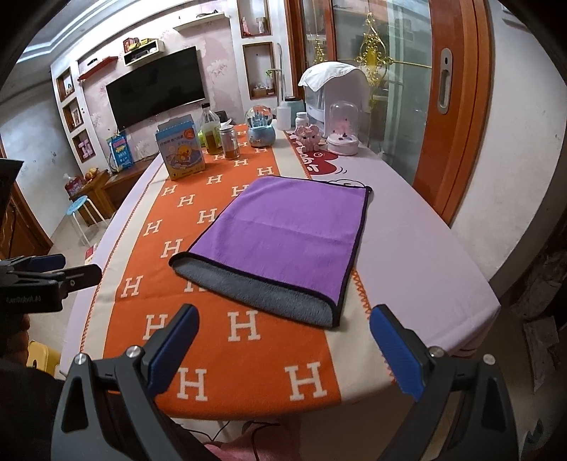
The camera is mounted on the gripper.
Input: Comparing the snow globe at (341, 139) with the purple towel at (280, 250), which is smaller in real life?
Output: the snow globe
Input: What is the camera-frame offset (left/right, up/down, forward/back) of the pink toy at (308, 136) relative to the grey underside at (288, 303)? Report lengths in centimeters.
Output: right 7.1 centimeters; up 42.3 centimeters; forward 34.6 centimeters
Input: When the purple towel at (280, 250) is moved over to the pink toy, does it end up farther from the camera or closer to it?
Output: farther
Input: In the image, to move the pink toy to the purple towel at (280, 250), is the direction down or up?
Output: down
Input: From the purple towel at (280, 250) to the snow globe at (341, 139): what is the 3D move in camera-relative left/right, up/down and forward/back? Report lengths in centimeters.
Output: right 18.7 centimeters; up 34.0 centimeters; forward 24.5 centimeters
